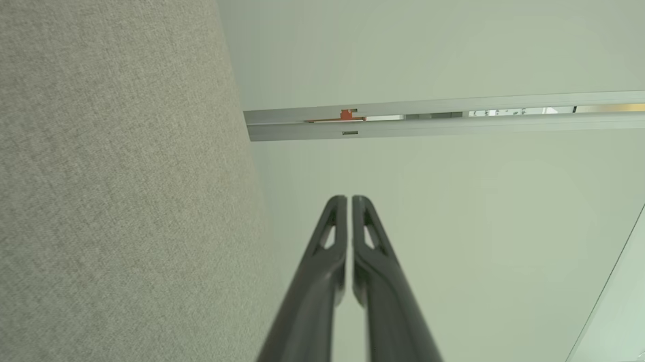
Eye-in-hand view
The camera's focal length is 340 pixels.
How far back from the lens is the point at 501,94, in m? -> In camera coordinates, the point at 501,94 has a depth of 0.680 meters.
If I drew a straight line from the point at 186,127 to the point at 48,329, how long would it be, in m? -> The distance separating the point at 186,127 and the point at 48,329 is roughly 0.167 meters.
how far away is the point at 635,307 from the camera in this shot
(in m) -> Measured from the camera, the point at 635,307 is 0.965 meters away.
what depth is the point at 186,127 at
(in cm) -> From the viewpoint of this photo, the point at 186,127 is 27.6 centimeters away.
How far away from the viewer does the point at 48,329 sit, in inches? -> The point at 48,329 appears at a camera distance of 6.1 inches.
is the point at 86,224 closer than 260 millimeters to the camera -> yes
